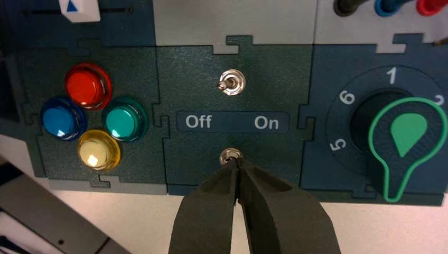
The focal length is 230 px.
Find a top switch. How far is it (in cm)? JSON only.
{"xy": [231, 83], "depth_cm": 14.5}
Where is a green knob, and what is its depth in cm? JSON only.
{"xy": [406, 138], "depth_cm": 12.5}
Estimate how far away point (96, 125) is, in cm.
16.2
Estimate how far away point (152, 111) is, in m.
0.15
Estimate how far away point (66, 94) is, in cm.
15.6
